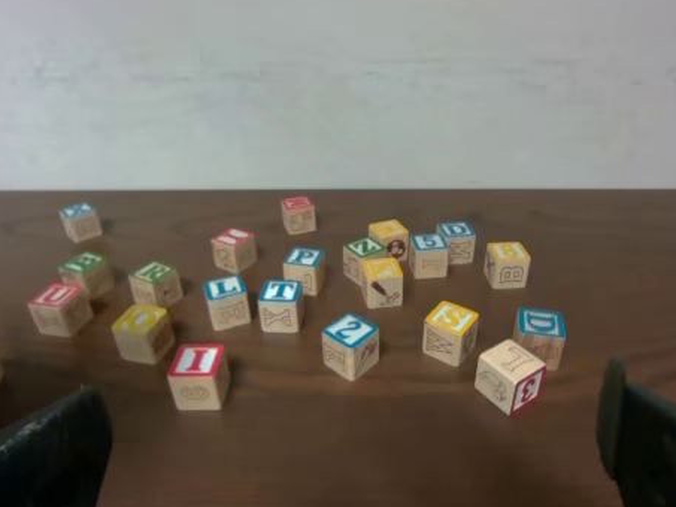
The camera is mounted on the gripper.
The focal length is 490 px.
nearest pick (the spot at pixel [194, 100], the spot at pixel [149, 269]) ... The spot at pixel [149, 269].
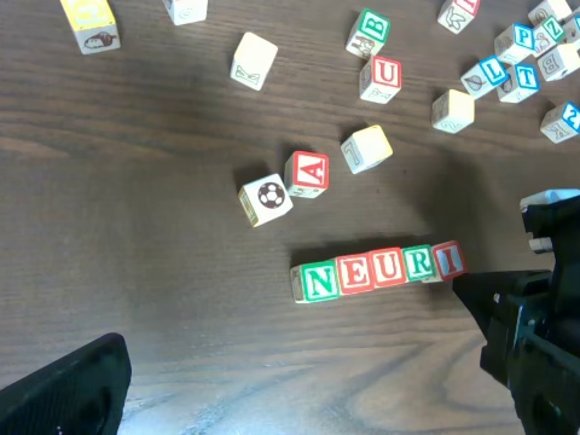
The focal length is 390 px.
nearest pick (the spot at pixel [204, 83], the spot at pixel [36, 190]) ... The spot at pixel [36, 190].
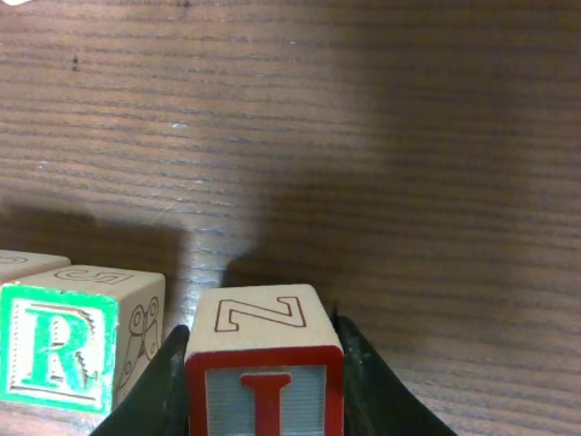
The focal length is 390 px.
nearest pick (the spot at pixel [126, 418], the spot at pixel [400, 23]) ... The spot at pixel [126, 418].
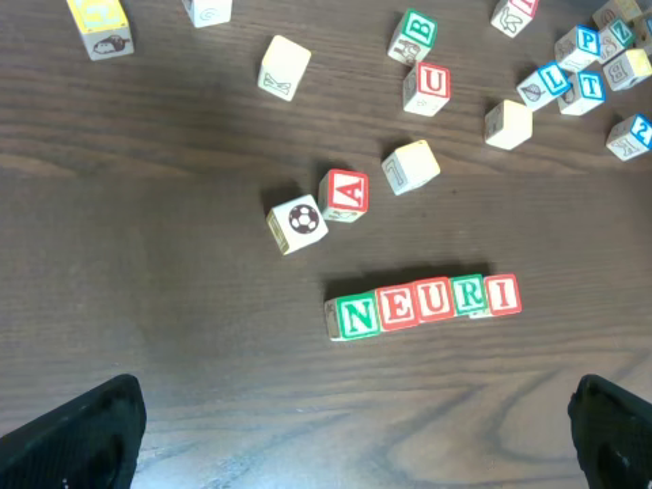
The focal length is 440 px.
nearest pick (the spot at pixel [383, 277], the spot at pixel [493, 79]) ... The spot at pixel [383, 277].
